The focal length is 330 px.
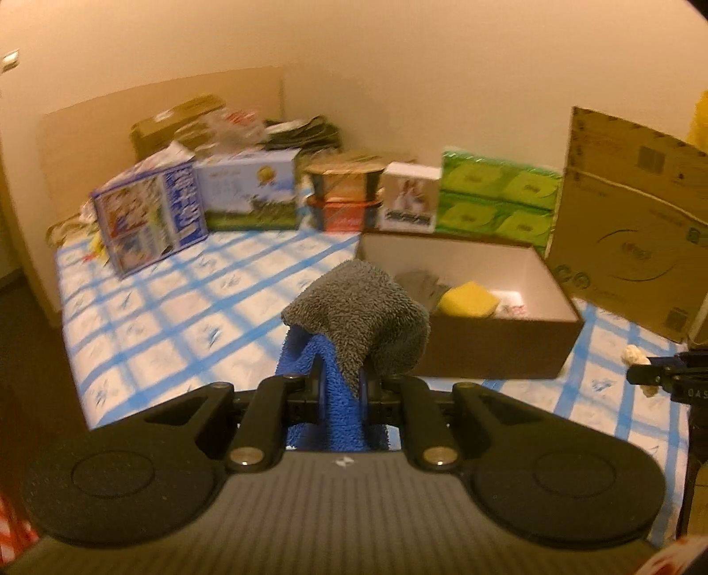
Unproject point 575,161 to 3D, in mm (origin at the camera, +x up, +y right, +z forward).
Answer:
(231, 451, 497)

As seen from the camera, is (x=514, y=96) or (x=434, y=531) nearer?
(x=434, y=531)

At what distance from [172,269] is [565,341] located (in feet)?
2.631

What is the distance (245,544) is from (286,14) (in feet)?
6.696

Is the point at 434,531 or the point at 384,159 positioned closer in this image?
the point at 434,531

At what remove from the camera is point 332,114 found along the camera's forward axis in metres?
1.517

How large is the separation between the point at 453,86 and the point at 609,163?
2.726 ft

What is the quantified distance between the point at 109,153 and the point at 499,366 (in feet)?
5.124

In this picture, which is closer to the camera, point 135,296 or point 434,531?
point 434,531

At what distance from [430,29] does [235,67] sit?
102.0cm

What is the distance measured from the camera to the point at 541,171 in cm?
56.9

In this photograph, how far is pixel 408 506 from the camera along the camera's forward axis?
0.152 feet

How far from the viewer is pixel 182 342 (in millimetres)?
511

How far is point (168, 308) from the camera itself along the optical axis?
0.592m

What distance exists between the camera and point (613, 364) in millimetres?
428

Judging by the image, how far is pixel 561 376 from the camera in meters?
0.428

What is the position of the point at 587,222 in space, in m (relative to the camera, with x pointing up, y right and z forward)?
(0.117, 0.491, 0.528)

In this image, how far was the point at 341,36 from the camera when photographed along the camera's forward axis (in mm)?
1258

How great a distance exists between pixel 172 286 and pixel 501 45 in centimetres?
128.9

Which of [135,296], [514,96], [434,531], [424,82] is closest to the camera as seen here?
[434,531]

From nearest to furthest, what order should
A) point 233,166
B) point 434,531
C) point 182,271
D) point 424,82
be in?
point 434,531
point 182,271
point 233,166
point 424,82

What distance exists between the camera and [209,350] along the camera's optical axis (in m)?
0.499

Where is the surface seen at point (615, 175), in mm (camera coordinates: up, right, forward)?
(197, 513, 443)
